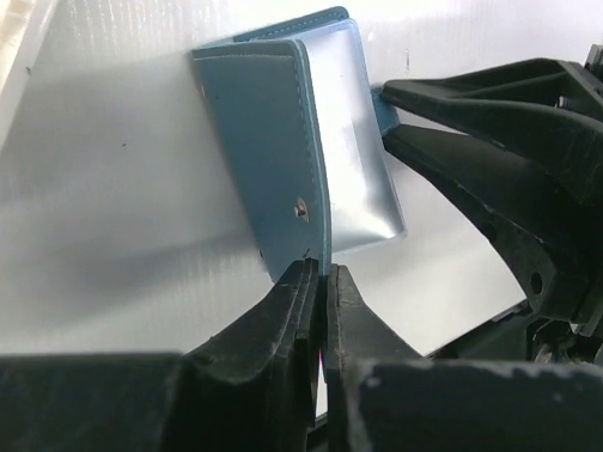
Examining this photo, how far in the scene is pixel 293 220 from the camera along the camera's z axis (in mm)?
166

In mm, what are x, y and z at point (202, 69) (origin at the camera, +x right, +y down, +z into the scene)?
(-36, -57, 174)

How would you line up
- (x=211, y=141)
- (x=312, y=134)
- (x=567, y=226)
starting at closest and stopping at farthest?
(x=312, y=134), (x=567, y=226), (x=211, y=141)

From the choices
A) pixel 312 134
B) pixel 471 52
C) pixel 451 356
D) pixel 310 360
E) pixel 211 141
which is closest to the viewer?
pixel 310 360

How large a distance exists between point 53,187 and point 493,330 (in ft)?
1.036

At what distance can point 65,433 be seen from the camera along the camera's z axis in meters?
0.032

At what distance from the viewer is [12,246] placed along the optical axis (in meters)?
0.160

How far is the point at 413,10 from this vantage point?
0.771 ft

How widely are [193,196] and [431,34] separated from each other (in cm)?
15.6

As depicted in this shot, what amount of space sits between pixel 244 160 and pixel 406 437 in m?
0.157

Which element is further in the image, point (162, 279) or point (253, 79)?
point (162, 279)

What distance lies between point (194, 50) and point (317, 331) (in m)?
0.120

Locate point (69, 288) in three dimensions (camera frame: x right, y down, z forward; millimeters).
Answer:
(-82, 22, 174)

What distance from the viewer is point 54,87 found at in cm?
15.6

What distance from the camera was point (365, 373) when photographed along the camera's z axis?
0.107 feet

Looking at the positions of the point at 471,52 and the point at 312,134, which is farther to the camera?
the point at 471,52

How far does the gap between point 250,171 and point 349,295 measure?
8.5cm

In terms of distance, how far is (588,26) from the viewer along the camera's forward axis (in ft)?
1.107

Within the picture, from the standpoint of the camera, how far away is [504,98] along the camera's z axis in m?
0.196

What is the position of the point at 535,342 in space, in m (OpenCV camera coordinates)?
(0.208, 0.104, 0.400)

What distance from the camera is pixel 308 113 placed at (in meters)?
0.127

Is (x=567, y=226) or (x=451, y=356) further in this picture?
(x=451, y=356)
